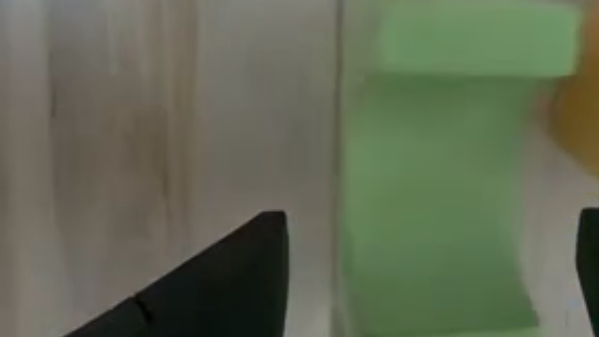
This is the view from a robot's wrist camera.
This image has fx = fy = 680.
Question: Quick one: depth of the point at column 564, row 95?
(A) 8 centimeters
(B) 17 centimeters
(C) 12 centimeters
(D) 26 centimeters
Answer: C

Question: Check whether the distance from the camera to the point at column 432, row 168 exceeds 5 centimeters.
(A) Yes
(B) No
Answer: A

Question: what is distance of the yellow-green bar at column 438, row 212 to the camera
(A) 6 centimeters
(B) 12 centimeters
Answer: B

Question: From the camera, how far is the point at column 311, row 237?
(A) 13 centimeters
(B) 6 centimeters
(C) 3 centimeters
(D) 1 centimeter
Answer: A

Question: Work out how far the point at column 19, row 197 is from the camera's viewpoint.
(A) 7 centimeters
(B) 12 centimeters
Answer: B

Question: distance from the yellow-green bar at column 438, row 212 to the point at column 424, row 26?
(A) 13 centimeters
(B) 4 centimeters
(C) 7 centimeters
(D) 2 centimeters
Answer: B

